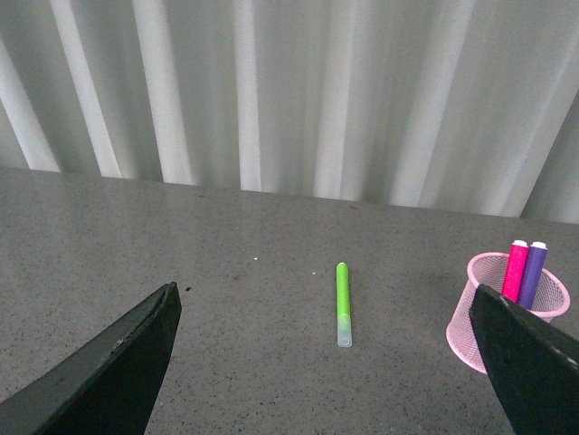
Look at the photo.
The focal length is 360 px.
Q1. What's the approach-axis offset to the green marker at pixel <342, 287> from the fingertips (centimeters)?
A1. 28.2 centimeters

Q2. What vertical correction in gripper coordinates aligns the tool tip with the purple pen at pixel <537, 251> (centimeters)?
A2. down: 13.0 centimeters

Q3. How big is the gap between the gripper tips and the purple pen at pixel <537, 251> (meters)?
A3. 0.341 meters

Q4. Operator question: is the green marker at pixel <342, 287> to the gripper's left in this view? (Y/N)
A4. N

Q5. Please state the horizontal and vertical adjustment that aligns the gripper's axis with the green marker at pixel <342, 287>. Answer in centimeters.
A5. right: 6.0 centimeters / down: 23.4 centimeters

